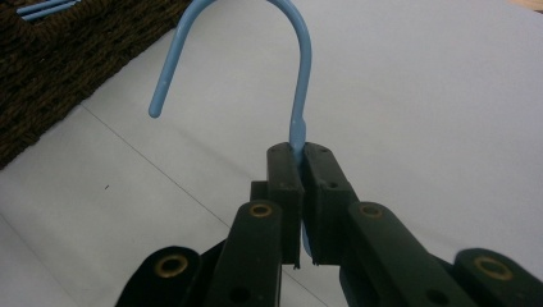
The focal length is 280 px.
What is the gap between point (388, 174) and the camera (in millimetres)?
190

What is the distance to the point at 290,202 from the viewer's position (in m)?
0.076

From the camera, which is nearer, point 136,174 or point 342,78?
point 136,174

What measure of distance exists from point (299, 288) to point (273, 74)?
0.160m

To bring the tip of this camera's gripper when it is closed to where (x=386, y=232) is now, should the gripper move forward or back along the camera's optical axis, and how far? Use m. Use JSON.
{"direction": "back", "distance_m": 0.050}

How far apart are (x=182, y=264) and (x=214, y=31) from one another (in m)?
0.240

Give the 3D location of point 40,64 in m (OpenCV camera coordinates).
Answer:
(-0.162, -0.062, 0.194)

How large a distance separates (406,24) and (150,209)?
0.843 feet

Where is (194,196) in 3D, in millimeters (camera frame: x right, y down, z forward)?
(-53, 30, 192)

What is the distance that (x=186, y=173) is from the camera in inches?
7.86

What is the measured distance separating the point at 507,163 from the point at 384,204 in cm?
9.1

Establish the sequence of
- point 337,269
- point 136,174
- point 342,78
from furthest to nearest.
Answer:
point 342,78 → point 136,174 → point 337,269

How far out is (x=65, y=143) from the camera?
21.5 cm

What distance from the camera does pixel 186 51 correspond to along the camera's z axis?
0.245 metres

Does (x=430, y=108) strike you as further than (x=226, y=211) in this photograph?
Yes

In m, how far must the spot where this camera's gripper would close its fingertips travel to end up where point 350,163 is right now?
0.095

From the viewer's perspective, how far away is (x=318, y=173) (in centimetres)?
8.3

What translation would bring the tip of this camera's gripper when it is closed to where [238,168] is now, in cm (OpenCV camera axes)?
(-3.2, 0.4, 8.6)

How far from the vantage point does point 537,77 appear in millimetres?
214

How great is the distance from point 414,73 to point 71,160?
0.902 feet

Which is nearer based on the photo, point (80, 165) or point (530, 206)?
point (530, 206)

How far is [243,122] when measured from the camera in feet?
0.700

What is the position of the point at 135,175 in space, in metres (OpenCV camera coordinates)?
(-0.098, 0.017, 0.201)

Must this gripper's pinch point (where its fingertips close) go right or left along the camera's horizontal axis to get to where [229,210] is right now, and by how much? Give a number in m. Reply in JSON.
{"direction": "left", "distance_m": 0.036}

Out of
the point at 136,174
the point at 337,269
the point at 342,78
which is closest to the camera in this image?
the point at 337,269

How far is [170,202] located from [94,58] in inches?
5.17

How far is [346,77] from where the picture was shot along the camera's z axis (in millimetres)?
224
